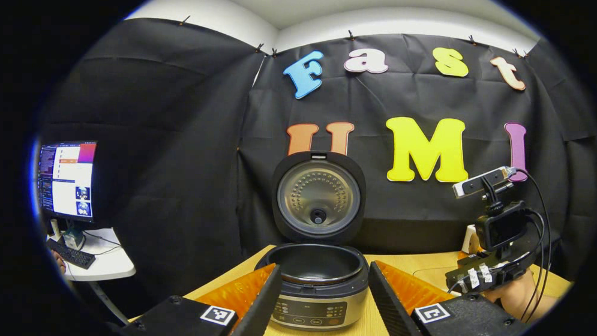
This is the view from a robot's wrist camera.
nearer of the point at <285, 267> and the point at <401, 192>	The point at <285, 267>
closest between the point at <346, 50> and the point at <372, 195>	The point at <372, 195>
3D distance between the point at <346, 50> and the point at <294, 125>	59.9 cm
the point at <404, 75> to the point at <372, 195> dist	65.3 cm
